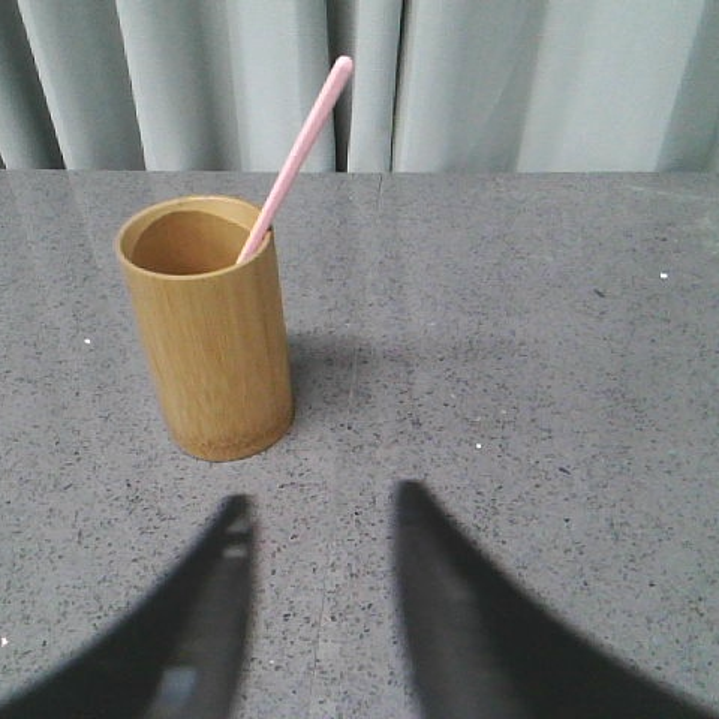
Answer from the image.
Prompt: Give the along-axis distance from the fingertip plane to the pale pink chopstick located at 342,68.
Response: around 23.5 centimeters

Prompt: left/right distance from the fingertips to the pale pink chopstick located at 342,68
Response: right by 0.5 centimeters

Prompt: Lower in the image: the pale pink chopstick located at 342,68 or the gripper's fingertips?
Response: the gripper's fingertips

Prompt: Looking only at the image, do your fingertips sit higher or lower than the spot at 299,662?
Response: higher

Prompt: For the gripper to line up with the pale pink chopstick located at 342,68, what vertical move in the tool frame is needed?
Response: up by 7.0 centimeters

